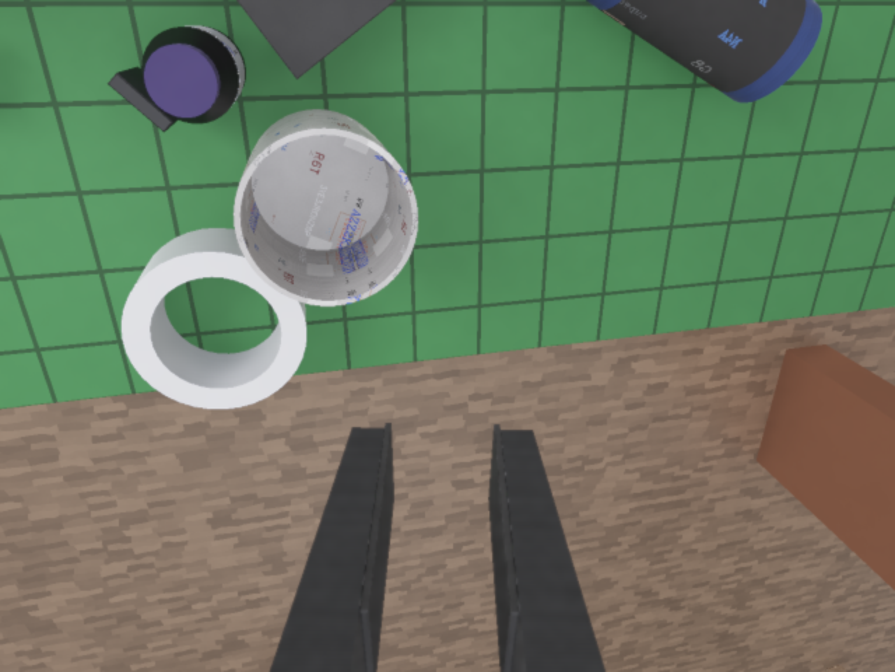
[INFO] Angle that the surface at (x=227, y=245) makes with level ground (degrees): 90°
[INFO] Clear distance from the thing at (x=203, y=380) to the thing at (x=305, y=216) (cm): 0.6 centimetres
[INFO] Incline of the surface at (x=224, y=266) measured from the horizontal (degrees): 0°
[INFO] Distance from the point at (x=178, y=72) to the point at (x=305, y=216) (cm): 13.8 centimetres
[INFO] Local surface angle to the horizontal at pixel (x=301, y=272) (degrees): 89°
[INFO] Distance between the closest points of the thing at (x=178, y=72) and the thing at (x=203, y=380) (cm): 7.3 centimetres
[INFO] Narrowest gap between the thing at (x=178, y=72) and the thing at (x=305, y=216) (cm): 2.3 centimetres
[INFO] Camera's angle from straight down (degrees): 29°
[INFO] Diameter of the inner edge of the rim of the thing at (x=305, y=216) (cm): 8.8 centimetres
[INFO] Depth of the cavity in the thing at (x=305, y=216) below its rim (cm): 8.4 centimetres
